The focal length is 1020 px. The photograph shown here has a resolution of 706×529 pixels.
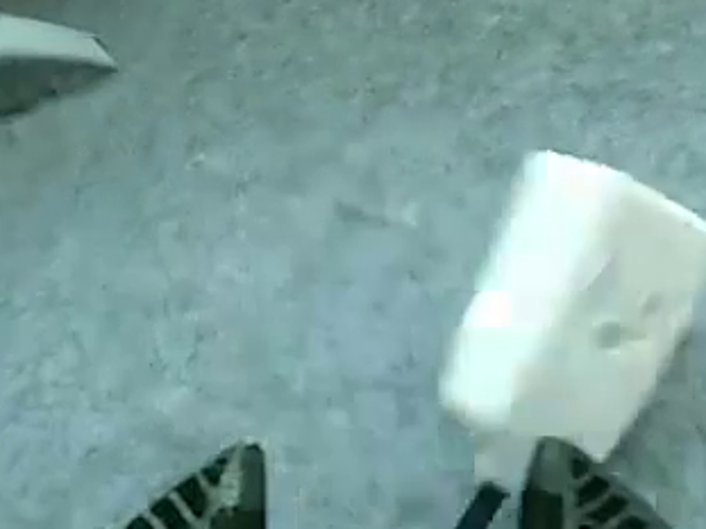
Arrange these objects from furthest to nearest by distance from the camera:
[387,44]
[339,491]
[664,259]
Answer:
[387,44], [339,491], [664,259]

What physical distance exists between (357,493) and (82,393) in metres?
0.11

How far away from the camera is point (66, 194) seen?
36.6 cm

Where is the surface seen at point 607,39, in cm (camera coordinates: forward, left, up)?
(25.8, -6.4, 5.6)

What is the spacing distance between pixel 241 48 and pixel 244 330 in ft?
0.40

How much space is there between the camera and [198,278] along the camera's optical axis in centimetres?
29.6

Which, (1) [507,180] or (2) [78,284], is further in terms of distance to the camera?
(2) [78,284]

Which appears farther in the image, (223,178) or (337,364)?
(223,178)

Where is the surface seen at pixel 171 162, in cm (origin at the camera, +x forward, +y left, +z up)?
(33.9, 6.0, 3.4)

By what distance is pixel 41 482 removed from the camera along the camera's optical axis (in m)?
0.28

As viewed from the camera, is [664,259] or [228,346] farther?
[228,346]

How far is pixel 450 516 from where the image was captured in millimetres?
206

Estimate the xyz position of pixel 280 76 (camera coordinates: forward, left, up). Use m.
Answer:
(0.330, 0.023, 0.060)

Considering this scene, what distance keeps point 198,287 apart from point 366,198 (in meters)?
0.06

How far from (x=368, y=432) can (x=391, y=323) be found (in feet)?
0.09

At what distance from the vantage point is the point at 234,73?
34.7 centimetres

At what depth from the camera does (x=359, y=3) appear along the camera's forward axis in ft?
1.08

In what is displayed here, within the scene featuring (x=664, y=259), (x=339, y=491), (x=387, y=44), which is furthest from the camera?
(x=387, y=44)

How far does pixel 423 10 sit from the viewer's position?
12.17 inches

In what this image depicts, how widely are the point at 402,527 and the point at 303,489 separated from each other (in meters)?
0.03

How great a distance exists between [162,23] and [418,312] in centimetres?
20.9

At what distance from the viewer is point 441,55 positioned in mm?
292

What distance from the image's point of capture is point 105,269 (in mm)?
324
